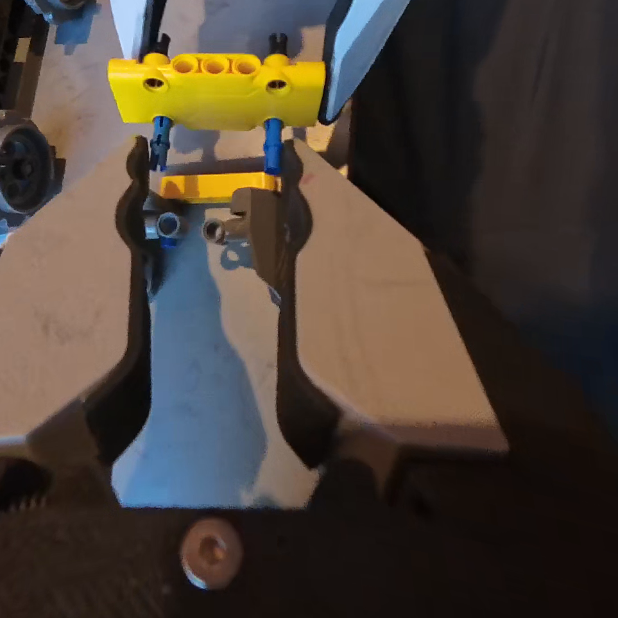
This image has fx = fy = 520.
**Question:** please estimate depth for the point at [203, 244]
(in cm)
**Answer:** It's roughly 17.1 cm from the lens.

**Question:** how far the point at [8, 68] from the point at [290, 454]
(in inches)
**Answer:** Estimated: 6.5 in.

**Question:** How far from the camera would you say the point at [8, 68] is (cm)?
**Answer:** 16.1 cm from the camera.

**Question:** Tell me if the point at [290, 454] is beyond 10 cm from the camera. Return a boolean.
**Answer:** true

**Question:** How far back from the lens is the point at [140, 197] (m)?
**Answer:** I'd estimate 0.109 m.

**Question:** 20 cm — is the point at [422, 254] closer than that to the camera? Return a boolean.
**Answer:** true

